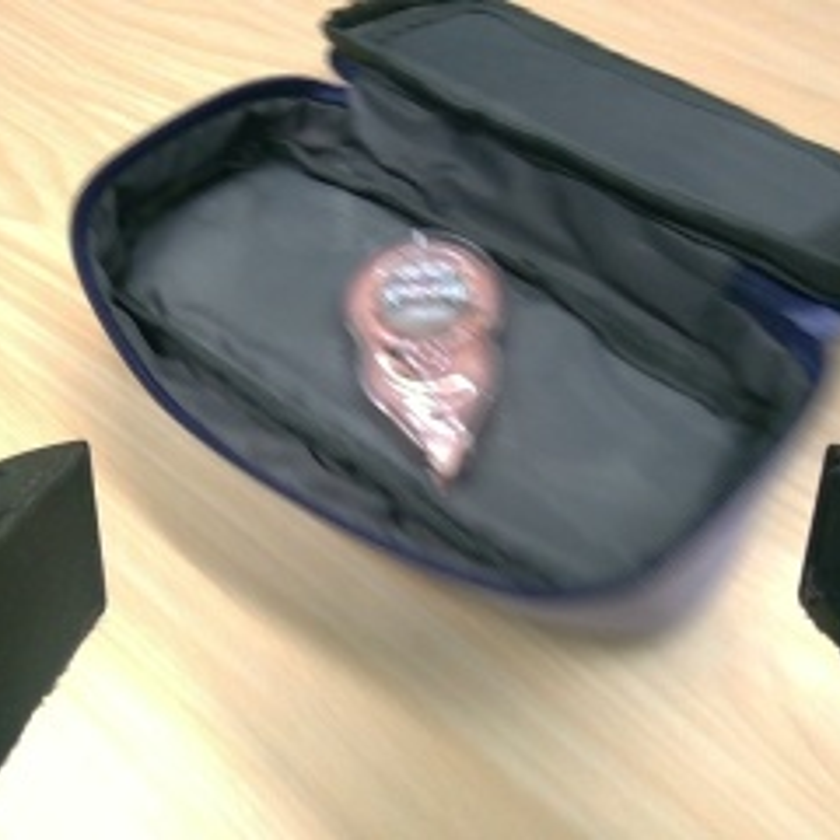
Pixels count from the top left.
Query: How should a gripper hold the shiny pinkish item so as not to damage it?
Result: gently, without squeezing hard
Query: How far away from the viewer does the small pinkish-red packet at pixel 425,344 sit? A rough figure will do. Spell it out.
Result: Twenty-three centimetres
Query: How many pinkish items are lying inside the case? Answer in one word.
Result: One
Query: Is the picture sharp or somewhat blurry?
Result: somewhat blurry
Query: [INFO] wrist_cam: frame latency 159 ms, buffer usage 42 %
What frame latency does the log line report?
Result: 159 ms
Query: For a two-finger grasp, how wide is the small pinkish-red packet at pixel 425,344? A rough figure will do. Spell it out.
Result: Four centimetres
